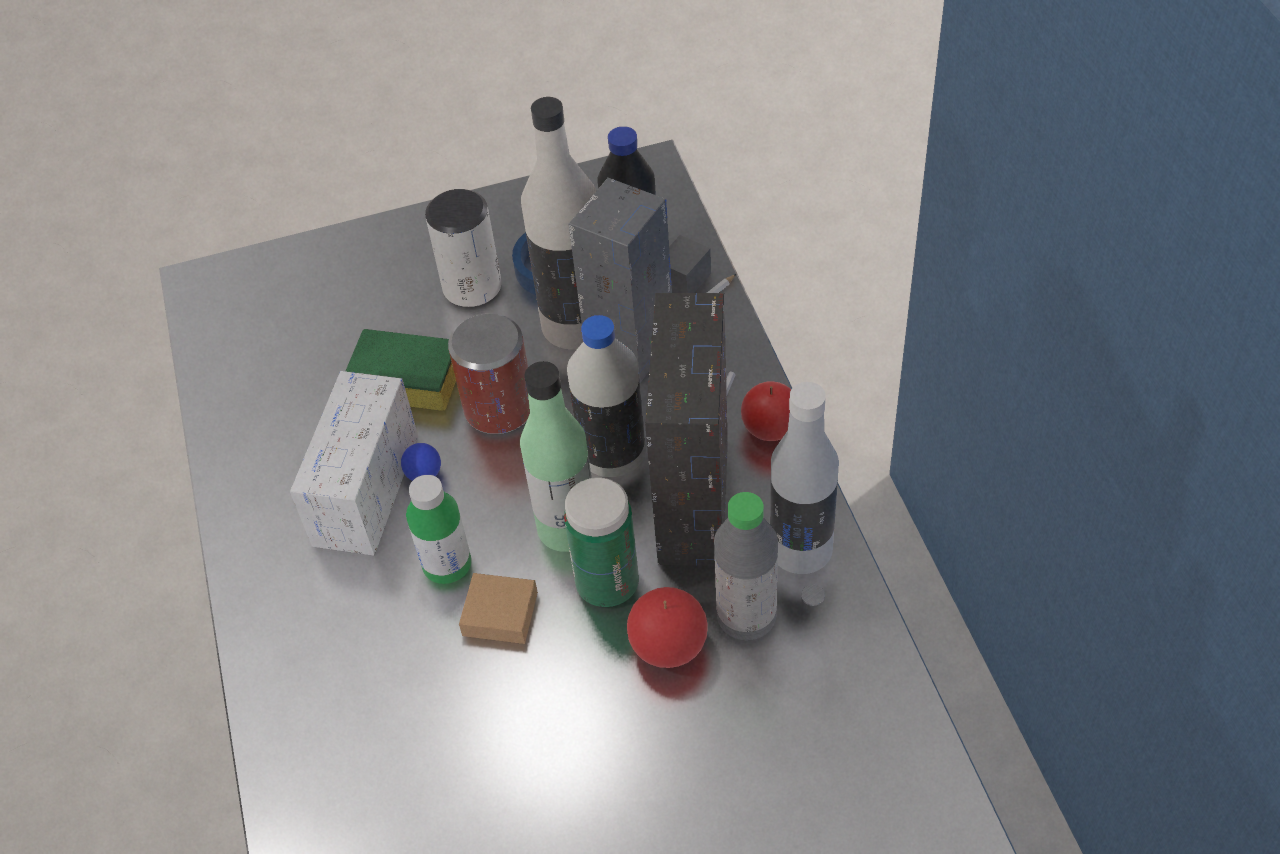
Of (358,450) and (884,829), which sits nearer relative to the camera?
(884,829)

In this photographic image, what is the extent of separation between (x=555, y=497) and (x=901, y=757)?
15.18 inches

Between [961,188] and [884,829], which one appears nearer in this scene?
[884,829]

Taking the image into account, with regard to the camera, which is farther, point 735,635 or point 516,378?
point 516,378

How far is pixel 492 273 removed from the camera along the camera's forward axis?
1.675 m

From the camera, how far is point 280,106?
127.79 inches

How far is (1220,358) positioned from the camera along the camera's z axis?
4.688 feet

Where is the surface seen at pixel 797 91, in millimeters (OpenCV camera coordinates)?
(324, -691, 3179)

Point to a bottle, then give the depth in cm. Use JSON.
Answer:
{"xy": [437, 531], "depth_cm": 141.1}

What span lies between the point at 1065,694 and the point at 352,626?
1.039m

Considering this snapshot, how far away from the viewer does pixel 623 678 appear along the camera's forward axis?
55.26 inches

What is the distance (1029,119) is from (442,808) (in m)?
0.960

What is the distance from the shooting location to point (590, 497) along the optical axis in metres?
1.366

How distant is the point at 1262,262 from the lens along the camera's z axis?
4.325ft

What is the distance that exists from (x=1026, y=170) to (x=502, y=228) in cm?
59.5

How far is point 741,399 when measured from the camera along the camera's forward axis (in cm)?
159.6

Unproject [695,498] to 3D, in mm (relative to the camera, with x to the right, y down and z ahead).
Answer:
(50, 64, 1386)

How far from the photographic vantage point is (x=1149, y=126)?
1441 millimetres
